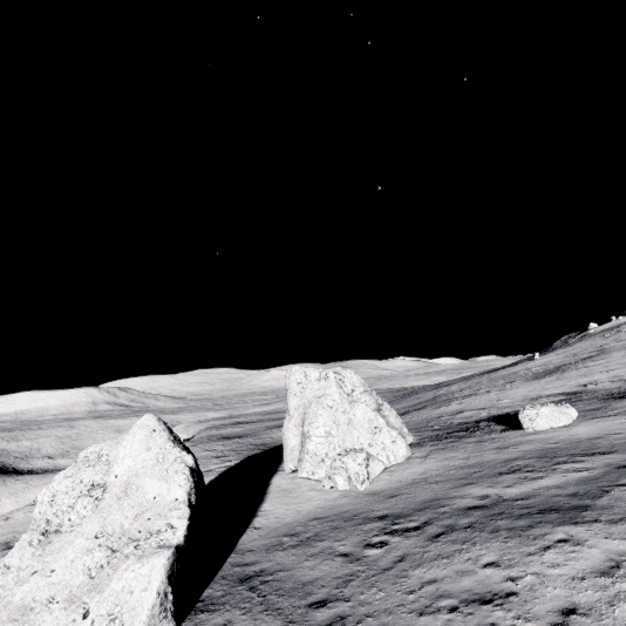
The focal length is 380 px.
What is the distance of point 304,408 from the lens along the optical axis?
20.3 m

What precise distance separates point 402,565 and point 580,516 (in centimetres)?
452

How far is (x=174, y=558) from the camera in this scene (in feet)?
32.5

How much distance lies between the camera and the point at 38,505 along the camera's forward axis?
12.2 meters

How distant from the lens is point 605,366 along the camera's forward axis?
3637 centimetres

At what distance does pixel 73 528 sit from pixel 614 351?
5198 centimetres

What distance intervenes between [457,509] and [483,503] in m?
0.83

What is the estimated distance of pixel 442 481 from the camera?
49.7 ft

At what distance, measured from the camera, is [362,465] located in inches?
663

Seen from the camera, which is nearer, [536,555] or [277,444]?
[536,555]

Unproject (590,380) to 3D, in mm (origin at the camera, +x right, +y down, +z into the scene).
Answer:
(22456, 5742, 31382)

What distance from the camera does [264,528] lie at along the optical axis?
50.3 ft

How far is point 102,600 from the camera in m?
8.81

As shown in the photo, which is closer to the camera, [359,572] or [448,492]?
[359,572]

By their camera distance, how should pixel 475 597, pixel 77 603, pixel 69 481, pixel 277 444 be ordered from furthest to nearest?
pixel 277 444 → pixel 69 481 → pixel 77 603 → pixel 475 597

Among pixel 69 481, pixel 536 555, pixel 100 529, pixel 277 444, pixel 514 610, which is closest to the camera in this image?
pixel 514 610

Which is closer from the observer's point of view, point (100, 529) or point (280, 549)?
point (100, 529)

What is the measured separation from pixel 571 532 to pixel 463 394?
3446cm

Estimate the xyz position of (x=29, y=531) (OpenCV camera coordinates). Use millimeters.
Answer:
(-8801, 6864, 11060)

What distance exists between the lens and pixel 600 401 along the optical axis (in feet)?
77.9

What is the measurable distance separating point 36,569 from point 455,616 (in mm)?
10871

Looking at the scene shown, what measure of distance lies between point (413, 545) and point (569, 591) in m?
4.12

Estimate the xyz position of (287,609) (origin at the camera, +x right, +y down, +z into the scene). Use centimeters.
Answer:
(-65, 749, 917)
